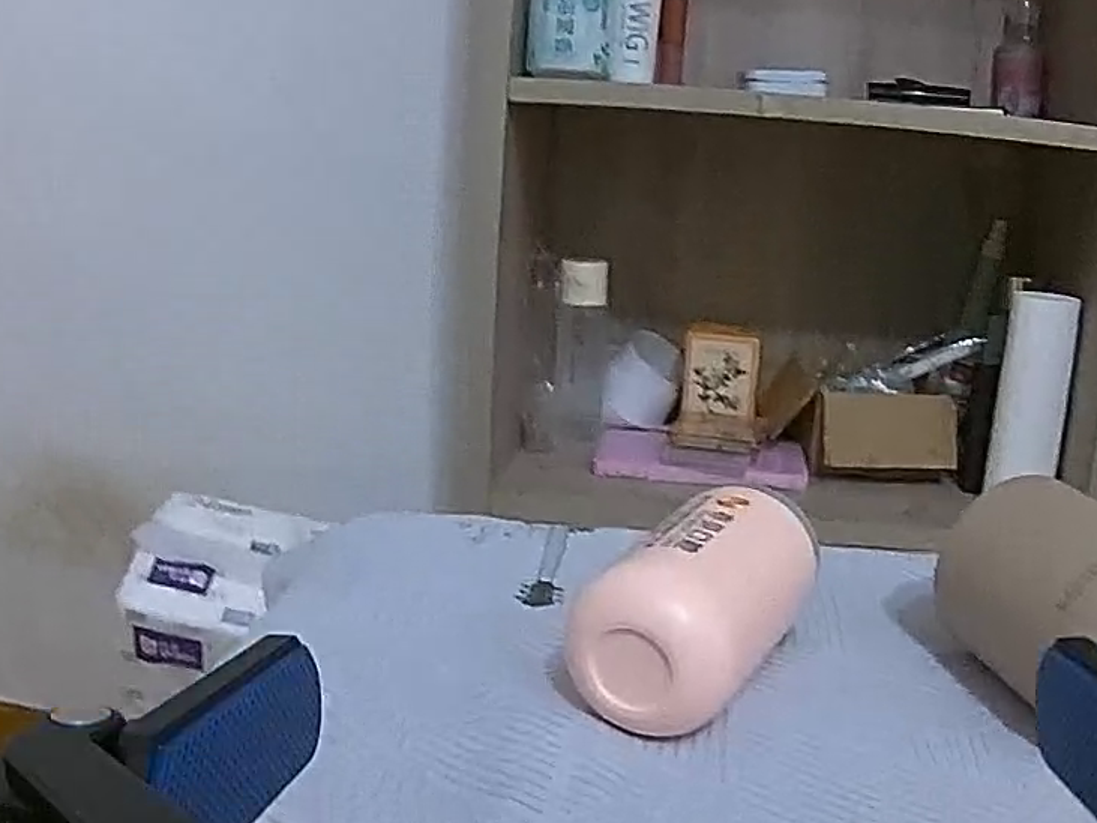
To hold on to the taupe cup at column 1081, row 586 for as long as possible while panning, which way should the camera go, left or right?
Right.

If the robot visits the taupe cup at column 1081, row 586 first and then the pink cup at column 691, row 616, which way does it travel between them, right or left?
Left.

